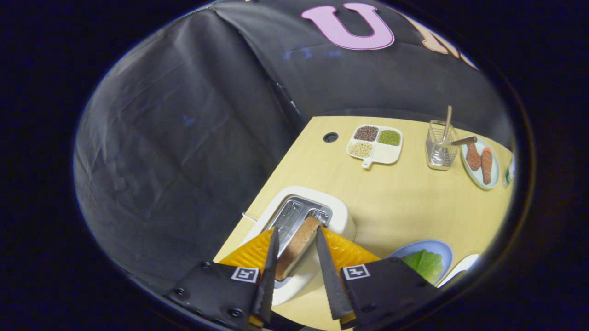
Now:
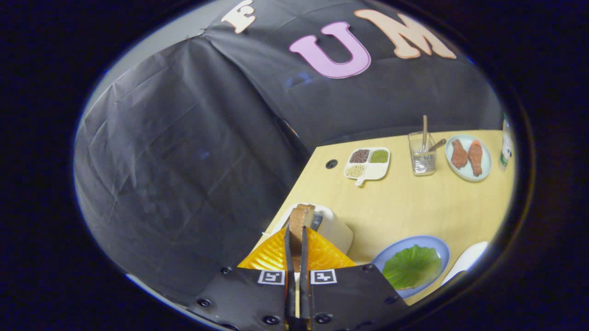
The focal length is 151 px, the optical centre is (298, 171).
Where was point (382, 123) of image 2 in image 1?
[392, 103]
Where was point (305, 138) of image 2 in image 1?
[301, 106]
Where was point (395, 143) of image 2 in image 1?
[408, 126]
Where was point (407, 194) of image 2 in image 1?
[419, 187]
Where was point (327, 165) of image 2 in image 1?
[325, 138]
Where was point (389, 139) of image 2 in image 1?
[402, 122]
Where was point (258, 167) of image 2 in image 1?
[242, 135]
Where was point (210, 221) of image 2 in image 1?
[184, 198]
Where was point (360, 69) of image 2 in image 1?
[380, 45]
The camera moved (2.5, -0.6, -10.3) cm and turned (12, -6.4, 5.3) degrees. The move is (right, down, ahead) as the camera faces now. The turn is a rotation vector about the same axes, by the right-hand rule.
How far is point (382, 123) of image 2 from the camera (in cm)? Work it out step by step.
Match in image 1: (392, 103)
Lens distortion: too large to triangulate
Depth by eye ≈ 57.5 cm
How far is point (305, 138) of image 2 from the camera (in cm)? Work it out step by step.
Match in image 1: (301, 106)
Lens distortion: too large to triangulate
Depth by eye ≈ 83.4 cm
